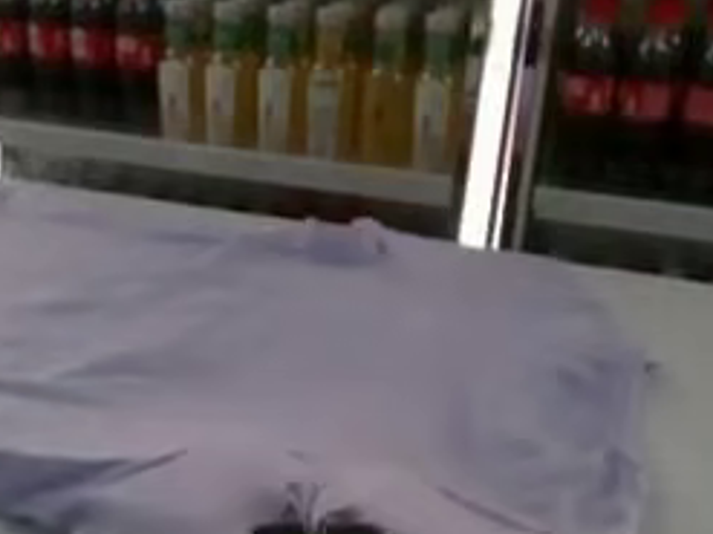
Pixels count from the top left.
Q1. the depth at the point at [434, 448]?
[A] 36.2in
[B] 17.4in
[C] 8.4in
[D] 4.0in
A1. B

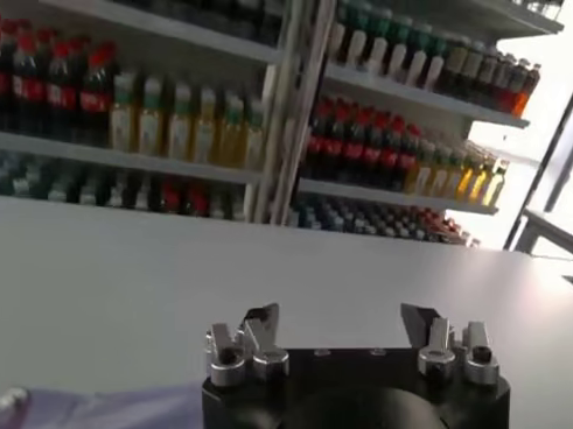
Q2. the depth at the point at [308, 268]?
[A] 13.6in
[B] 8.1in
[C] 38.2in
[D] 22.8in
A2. D

